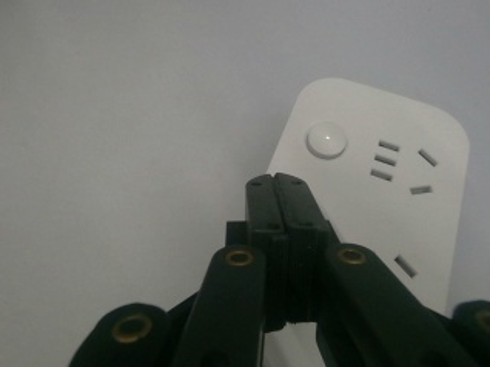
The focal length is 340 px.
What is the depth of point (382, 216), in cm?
11.8
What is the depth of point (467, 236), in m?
0.146
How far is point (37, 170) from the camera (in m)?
0.158
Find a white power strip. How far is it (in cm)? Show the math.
Pixel: (387, 188)
Endpoints: (297, 100), (456, 225)
Span in the image = √((456 - 297)² + (225 - 100)²) = 202 px
Real span ≈ 7.5 cm
Depth = focal length · real span / span in the image = 340 · 7.5 / 202 = 12.6 cm
